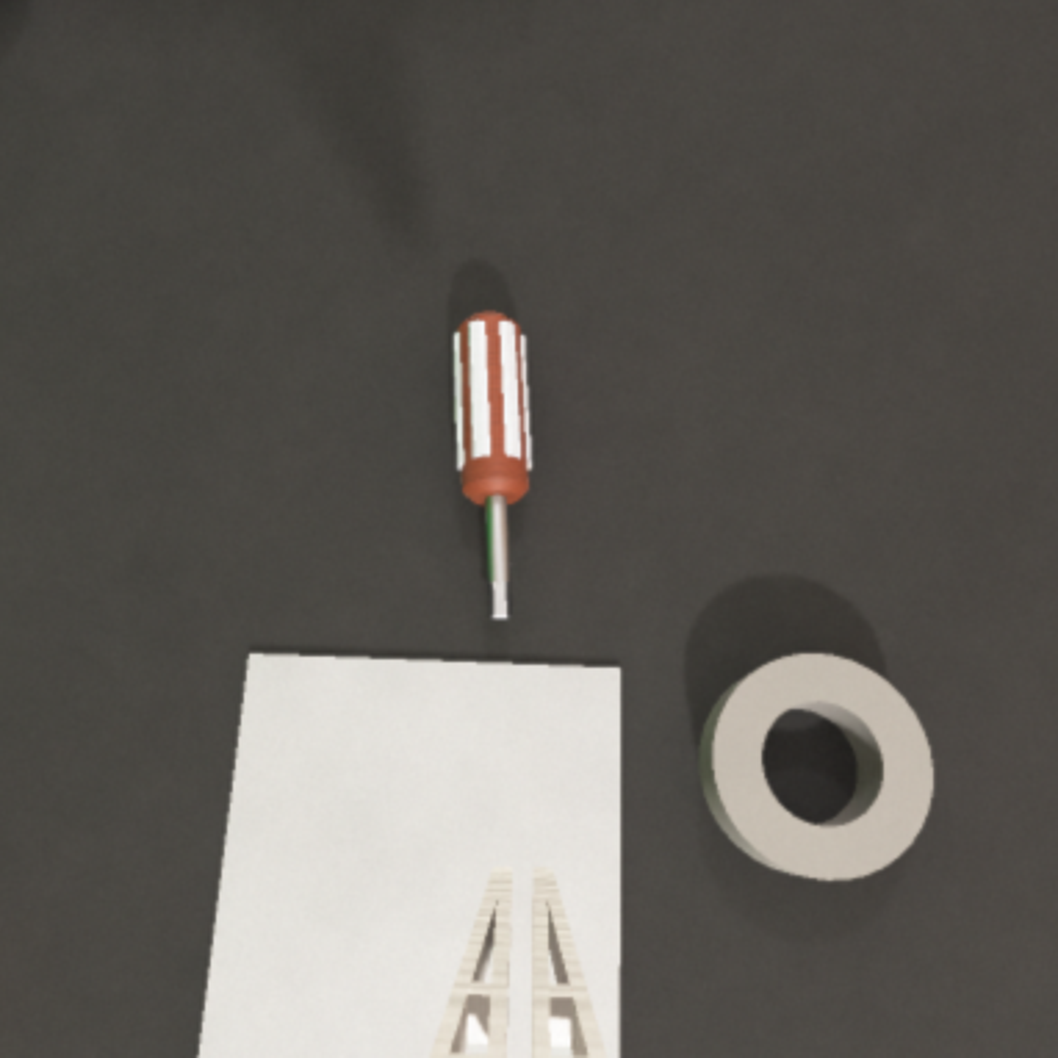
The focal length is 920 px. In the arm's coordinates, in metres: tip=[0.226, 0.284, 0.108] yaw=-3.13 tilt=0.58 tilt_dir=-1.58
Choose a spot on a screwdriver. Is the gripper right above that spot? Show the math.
Screwdriver: at (494, 436)
Where the gripper would land: (518, 851)
Error right in the image ≈ -0.010 m
Error up in the image ≈ 0.114 m
Image right, in the arm's axes = (cos(yaw), sin(yaw)) = (cos(-3.13), sin(-3.13)) = (-1.000, -0.012)
Image up, in the arm's axes = (-sin(yaw), cos(yaw)) = (0.012, -1.000)
Move = error right * image right + error up * image up = -0.010 * (-1.000, -0.012) + 0.114 * (0.012, -1.000) = (0.011, -0.114) m
Goal = tip + move = (0.226, 0.284) + (0.011, -0.114) = (0.237, 0.170) m
Distance to move = sqrt(0.011^2 + (-0.114)^2) = 0.115 m
Lined up (within 0.02 m)? 0.115 >= 0.02, so no
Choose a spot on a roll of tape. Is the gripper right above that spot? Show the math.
Roll of tape: at (876, 749)
Where the gripper would land: (518, 851)
Error right in the image ≈ 0.095 m
Error up in the image ≈ 0.029 m
Image right, in the arm's axes = (cos(yaw), sin(yaw)) = (cos(-3.13), sin(-3.13)) = (-1.000, -0.012)
Image up, in the arm's axes = (-sin(yaw), cos(yaw)) = (0.012, -1.000)
Move = error right * image right + error up * image up = 0.095 * (-1.000, -0.012) + 0.029 * (0.012, -1.000) = (-0.095, -0.030) m
Goal = tip + move = (0.226, 0.284) + (-0.095, -0.030) = (0.131, 0.254) m
Distance to move = sqrt((-0.095)^2 + (-0.030)^2) = 0.100 m
Lined up (within 0.02 m)? 0.100 >= 0.02, so no
